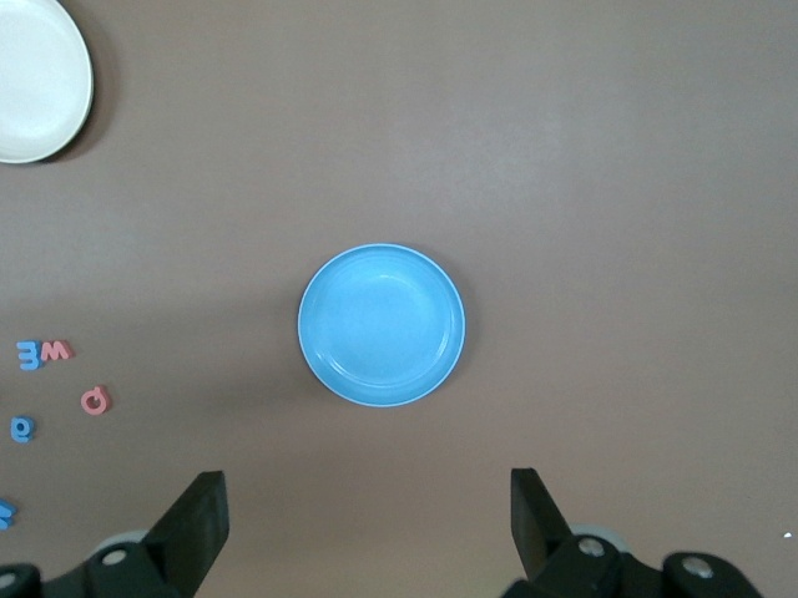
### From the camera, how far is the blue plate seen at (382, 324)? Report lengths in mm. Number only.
591

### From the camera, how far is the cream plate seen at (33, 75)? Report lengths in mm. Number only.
550

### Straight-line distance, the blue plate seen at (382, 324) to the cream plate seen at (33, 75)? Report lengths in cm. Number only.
49.5

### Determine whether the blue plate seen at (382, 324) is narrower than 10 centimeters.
No.

